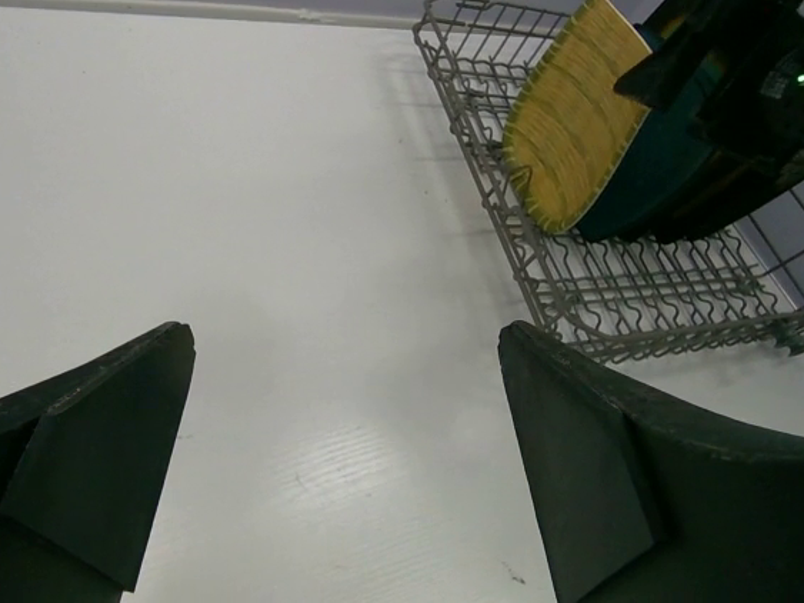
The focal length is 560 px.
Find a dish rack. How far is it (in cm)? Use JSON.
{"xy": [636, 299], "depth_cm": 60.5}
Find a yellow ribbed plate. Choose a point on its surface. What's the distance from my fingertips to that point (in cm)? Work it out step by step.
Where the fingertips would meet: pixel (346, 329), depth: about 14.9 cm
Yellow ribbed plate: pixel (571, 127), depth: about 53.1 cm
Forward = object depth - fingertip depth = 53.1 - 14.9 = 38.2 cm
Right of the fingertips: about 20.0 cm
Down from the fingertips: about -15.0 cm
Total distance = sqrt(forward^2 + right^2 + down^2) = sqrt(38.2^2 + 20.0^2 + (-15.0)^2) = 45.7 cm
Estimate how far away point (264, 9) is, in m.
0.673
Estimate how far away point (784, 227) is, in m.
0.740
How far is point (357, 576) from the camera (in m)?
0.380
